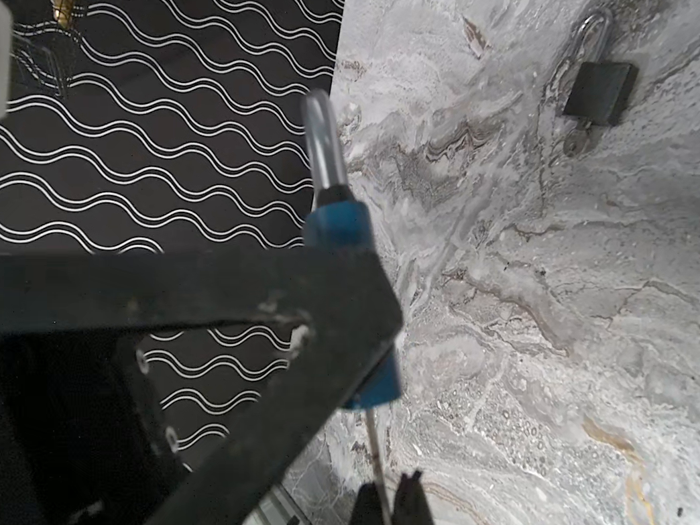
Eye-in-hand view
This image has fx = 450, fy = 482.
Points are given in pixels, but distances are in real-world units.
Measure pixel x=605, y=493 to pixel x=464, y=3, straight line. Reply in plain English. The vector from pixel x=605, y=493 to pixel x=464, y=3 has a length of 340 mm.
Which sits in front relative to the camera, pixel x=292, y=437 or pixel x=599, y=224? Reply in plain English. Comparing how far pixel x=292, y=437 and pixel x=599, y=224 are from the camera, the nearer is pixel x=292, y=437.
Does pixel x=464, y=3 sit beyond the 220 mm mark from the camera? yes
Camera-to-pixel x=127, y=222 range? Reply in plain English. The estimated depth of pixel x=127, y=222 from the camera is 558 mm.
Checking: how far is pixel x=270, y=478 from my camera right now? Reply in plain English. From the viewpoint of this photo, pixel x=270, y=478 is 67 mm away.
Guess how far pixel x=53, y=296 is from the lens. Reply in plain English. The picture puts pixel x=53, y=296 at a depth of 64 mm.
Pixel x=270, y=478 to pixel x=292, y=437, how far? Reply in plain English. The vector from pixel x=270, y=478 to pixel x=292, y=437 has a length of 6 mm.
